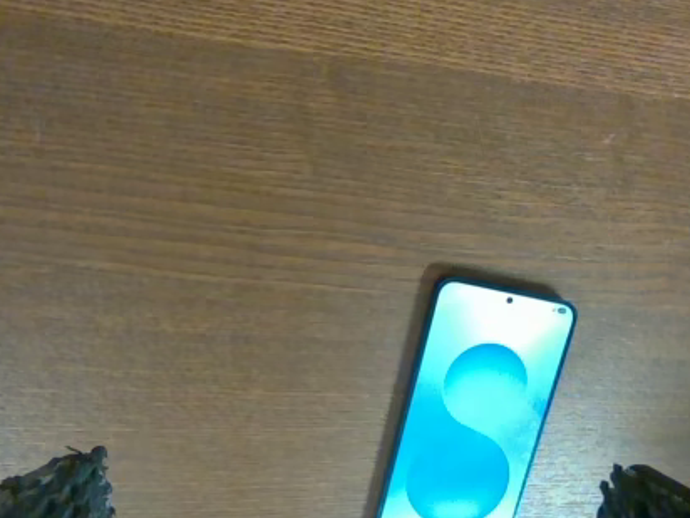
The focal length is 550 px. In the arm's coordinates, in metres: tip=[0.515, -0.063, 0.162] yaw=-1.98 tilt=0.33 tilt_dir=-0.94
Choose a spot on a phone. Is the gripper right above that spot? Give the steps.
Phone: at (498, 329)
Going straight down, the gripper lands at: (305, 307)
Gap right in the image ≈ 0.093 m
Gap up in the image ≈ -0.012 m
Image right, in the arm's axes = (cos(yaw), sin(yaw)) = (cos(-1.98), sin(-1.98)) = (-0.398, -0.917)
Image up, in the arm's axes = (-sin(yaw), cos(yaw)) = (0.917, -0.398)
Move = gap right × image right + gap up × image up = 0.093 × (-0.398, -0.917) + (-0.012) × (0.917, -0.398) = (-0.048, -0.081) m
Goal = tip + move = (0.515, -0.063) + (-0.048, -0.081) = (0.467, -0.144) m
Distance to move = √((-0.048)² + (-0.081)²) = 0.094 m
Lined up (within 0.02 m)? 0.094 ≥ 0.02, so no
